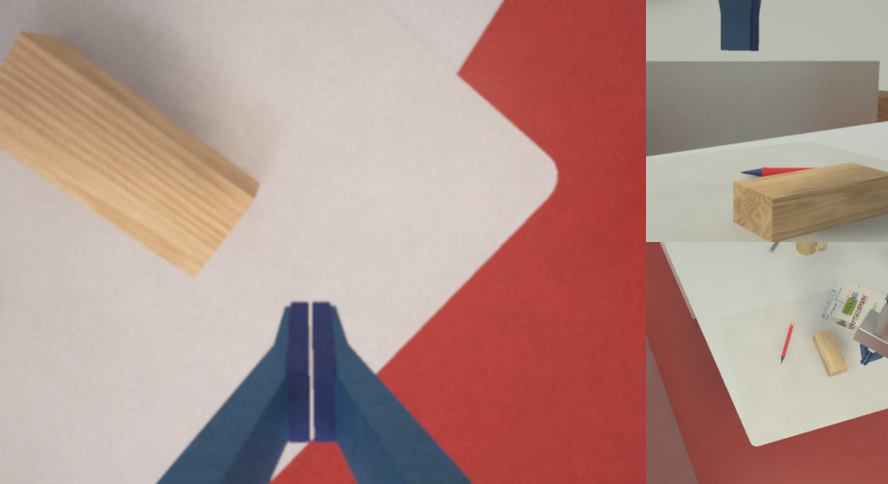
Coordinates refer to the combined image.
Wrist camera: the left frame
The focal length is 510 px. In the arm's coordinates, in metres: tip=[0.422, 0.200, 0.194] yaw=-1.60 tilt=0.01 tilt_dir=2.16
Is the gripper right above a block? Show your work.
Block: at (113, 151)
Going straight down, the gripper lands at: (310, 209)
Gap right in the picture ≈ -0.088 m
Gap up in the picture ≈ 0.037 m
Picture right, in the arm's axes = (cos(yaw), sin(yaw)) = (cos(-1.60), sin(-1.60)) = (-0.029, -1.000)
Picture up, in the arm's axes = (-sin(yaw), cos(yaw)) = (1.000, -0.029)
Move = gap right · picture right + gap up · picture up = -0.088 · (-0.029, -1.000) + 0.037 · (1.000, -0.029) = (0.040, 0.087) m
New position = tip + move = (0.422, 0.200) + (0.040, 0.087) = (0.462, 0.287) m
Distance to move = √(0.040² + 0.087²) = 0.096 m
Lined up (within 0.02 m)? 0.096 ≥ 0.02, so no
